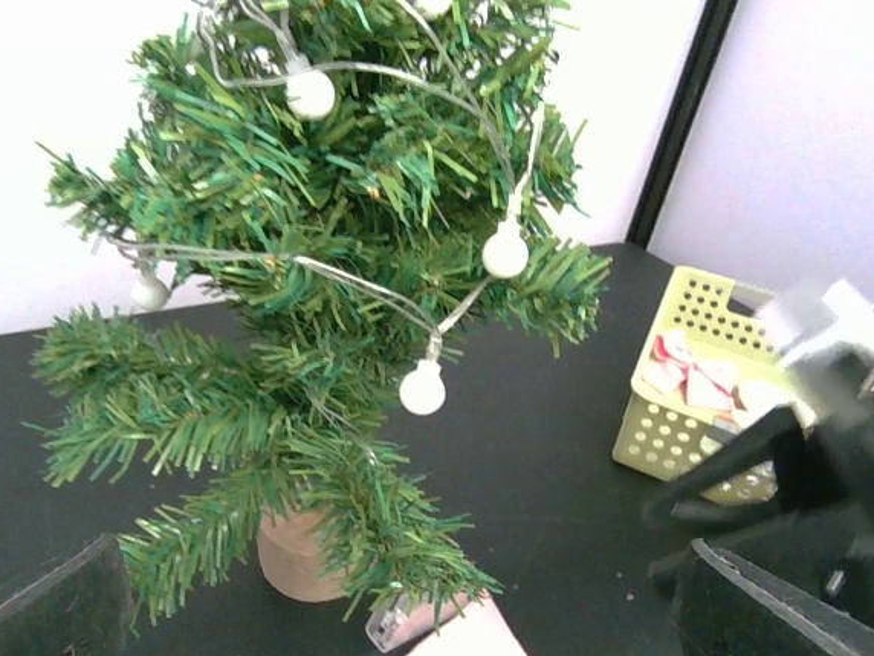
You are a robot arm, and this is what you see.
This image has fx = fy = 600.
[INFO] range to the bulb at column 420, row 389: 7.9 inches
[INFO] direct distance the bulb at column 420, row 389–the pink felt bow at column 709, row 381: 20.6 inches
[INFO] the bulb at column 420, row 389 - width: 0.6 inches
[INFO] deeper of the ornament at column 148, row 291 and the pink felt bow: the pink felt bow
